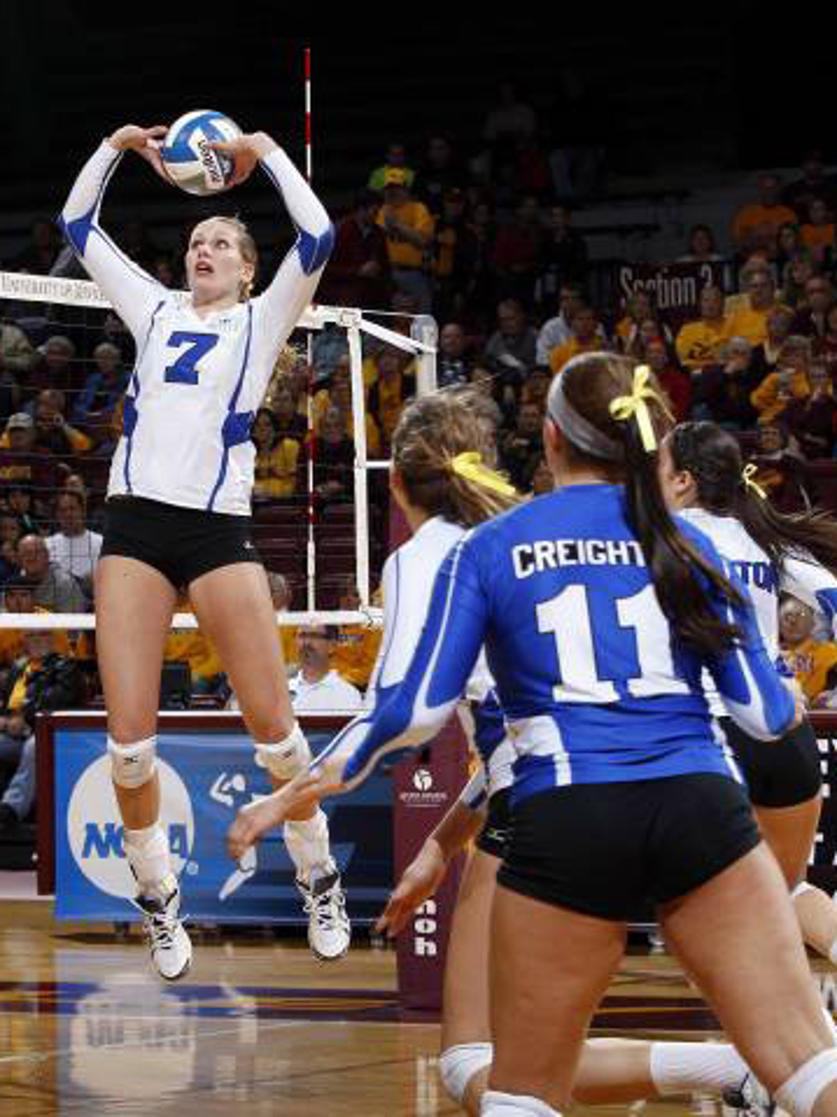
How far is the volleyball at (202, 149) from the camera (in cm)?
785.5
